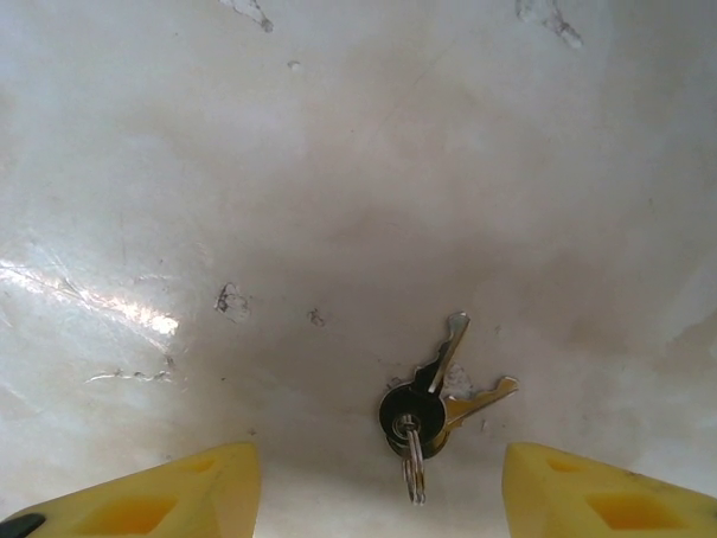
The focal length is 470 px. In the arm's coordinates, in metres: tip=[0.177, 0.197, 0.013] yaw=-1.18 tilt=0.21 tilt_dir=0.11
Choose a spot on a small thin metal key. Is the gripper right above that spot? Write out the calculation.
Small thin metal key: at (417, 417)
Where the gripper would land: (379, 441)
Offset right in the picture ≈ 0.008 m
Offset up in the picture ≈ 0.006 m
Picture right, in the arm's axes = (cos(yaw), sin(yaw)) = (cos(-1.18), sin(-1.18)) = (0.381, -0.925)
Picture up, in the arm's axes = (-sin(yaw), cos(yaw)) = (0.925, 0.381)
Move = offset right · picture right + offset up · picture up = 0.008 · (0.381, -0.925) + 0.006 · (0.925, 0.381) = (0.009, -0.005) m
Target = tip + move = (0.177, 0.197) + (0.009, -0.005) = (0.186, 0.192) m
Length of the move = √(0.009² + (-0.005)²) = 0.010 m
Lined up (within 0.02 m)? 0.010 < 0.02, so yes
